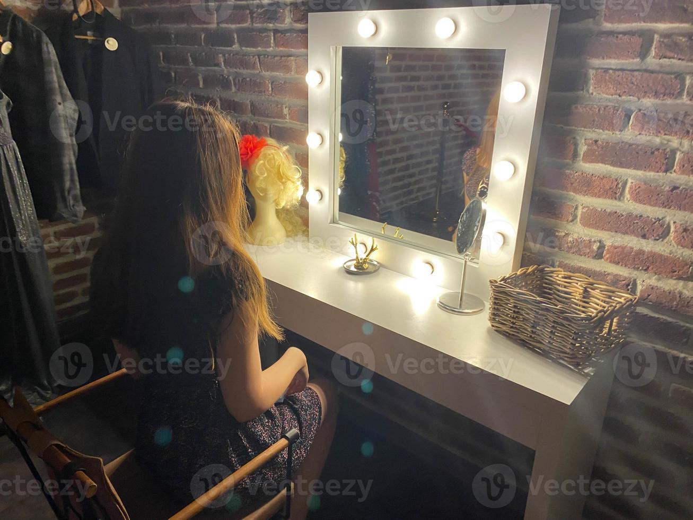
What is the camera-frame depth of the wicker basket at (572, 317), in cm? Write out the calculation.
Edges: (489, 284), (625, 337)
Physical size across the view ≈ 32.6 cm
Apparent size = √((625 − 489)² + (337 − 284)²) = 146 px
Focal length ≈ 500 px
Depth = focal length × physical size ÷ apparent size = 500 × 32.6 ÷ 146 = 111.6 cm
